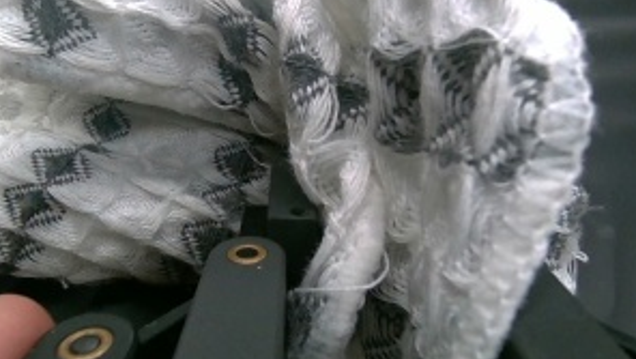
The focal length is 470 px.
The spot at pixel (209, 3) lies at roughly 90 millimeters from the camera.
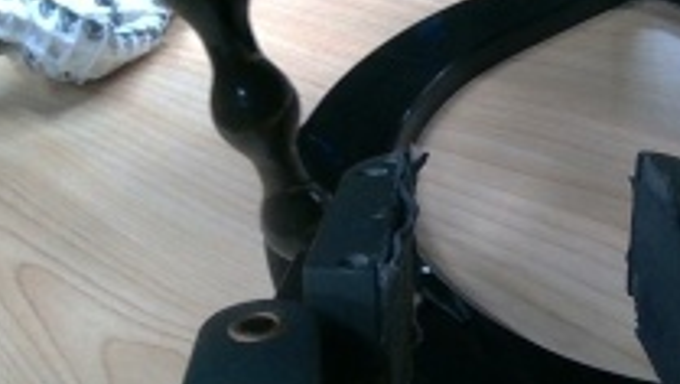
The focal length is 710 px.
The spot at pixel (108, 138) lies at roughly 312 millimeters from the camera.
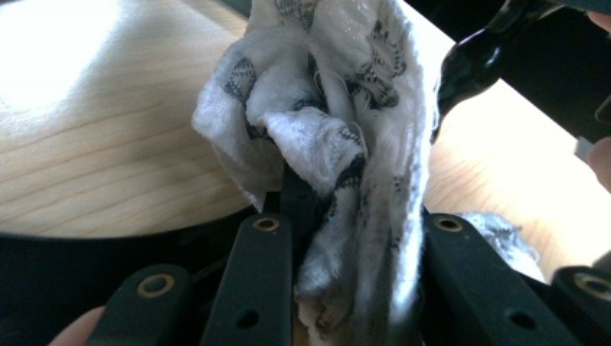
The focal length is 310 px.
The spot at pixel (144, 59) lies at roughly 157 millimeters from the camera.
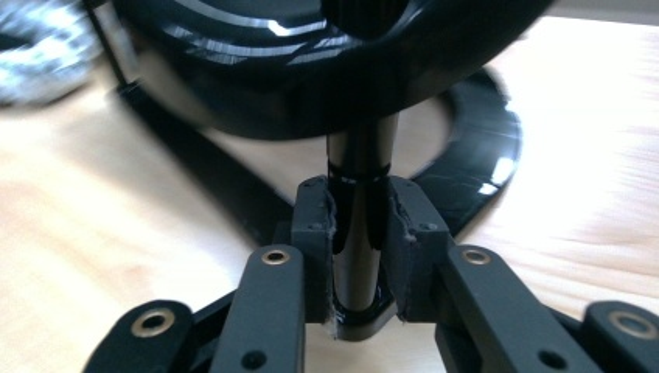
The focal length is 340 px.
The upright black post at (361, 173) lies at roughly 84 millimeters from the camera.
